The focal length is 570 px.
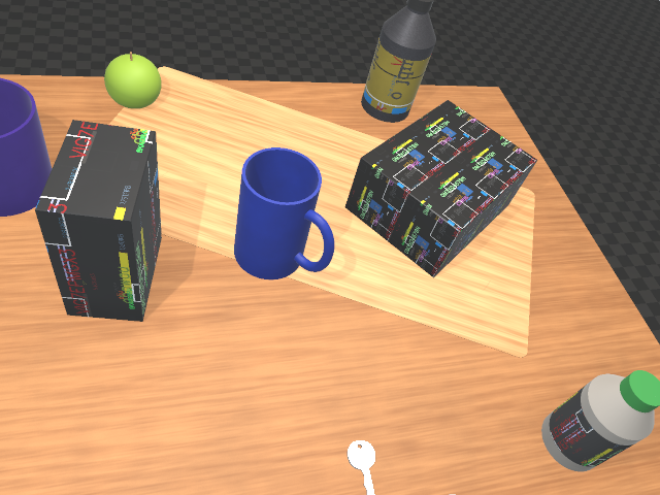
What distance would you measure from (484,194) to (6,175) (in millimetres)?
469

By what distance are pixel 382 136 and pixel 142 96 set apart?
30.3cm

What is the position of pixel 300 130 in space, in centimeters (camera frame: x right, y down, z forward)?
(-3.8, -15.0, 73.2)

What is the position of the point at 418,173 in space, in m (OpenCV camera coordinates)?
(0.093, -0.078, 0.603)

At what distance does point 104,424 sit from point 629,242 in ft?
6.32

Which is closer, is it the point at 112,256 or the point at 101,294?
the point at 112,256

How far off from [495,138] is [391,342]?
279 mm

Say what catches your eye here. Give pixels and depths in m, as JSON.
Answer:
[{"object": "bottle", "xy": [399, 62], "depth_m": 0.707}, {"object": "mug", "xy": [276, 223], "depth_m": 0.511}, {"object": "box", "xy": [437, 185], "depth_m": 0.597}, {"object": "key", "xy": [362, 461], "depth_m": 0.481}]

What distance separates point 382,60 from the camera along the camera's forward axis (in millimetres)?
720

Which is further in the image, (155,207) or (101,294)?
(155,207)

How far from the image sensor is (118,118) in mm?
682

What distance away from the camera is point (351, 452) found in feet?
1.59

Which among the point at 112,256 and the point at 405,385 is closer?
the point at 112,256

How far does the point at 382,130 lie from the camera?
0.77 m

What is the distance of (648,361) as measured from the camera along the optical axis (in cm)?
61.1

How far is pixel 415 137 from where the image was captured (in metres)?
0.64

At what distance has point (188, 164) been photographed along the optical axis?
2.156 ft

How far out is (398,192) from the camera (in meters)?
0.59
